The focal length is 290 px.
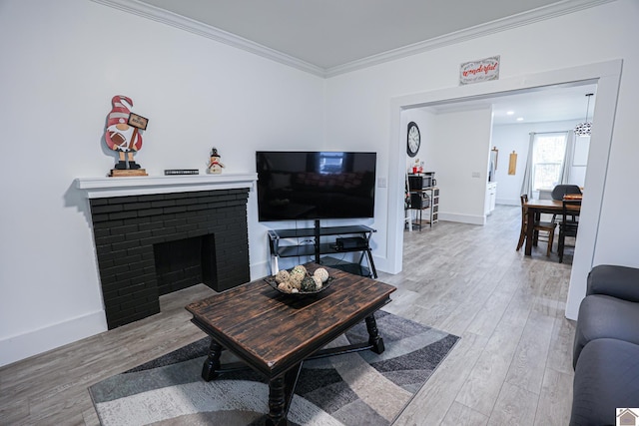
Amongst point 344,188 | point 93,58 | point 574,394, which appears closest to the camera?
point 574,394

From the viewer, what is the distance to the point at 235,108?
3.21 meters

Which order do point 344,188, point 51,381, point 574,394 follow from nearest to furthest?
point 574,394 → point 51,381 → point 344,188

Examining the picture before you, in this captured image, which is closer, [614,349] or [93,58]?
[614,349]

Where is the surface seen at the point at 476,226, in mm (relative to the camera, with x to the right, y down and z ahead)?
(3442, 306, 6430)

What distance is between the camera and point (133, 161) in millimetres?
2486

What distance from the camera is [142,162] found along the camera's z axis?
8.49ft

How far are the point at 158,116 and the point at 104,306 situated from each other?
1.71 metres

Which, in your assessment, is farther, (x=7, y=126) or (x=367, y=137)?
(x=367, y=137)

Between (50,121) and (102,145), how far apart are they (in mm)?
333

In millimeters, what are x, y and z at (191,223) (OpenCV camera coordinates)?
(-1259, 108, 2883)

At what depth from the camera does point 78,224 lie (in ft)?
7.61

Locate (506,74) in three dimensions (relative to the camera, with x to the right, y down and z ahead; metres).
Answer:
(1.72, -1.27, 2.70)

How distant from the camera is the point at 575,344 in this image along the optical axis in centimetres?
180

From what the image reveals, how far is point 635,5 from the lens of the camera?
2.13 m

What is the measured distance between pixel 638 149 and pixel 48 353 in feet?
15.4

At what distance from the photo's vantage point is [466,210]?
6.84 m

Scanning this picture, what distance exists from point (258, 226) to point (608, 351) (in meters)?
3.06

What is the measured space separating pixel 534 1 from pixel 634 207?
1.78 meters

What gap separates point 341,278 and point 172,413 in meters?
1.34

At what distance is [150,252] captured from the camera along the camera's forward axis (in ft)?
8.60

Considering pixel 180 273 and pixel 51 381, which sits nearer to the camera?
pixel 51 381

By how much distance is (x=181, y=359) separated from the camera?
2.12 metres
